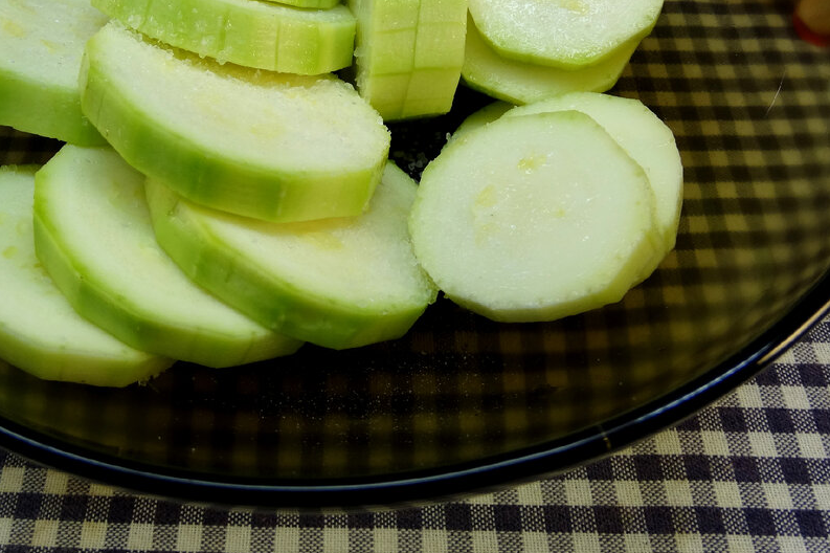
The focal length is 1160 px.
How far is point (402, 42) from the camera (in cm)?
24.1
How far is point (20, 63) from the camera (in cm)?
24.2
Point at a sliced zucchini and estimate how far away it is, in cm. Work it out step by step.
Pixel: (234, 129)
Endpoints: (82, 79), (378, 177)
Size in the image = √((378 - 82)² + (177 - 79)²) = 312 px
Real size ≈ 6.1 cm
Distance = focal length × real size / size in the image = 1160 × 6.1 / 312 = 22.7 cm
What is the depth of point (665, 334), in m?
0.221
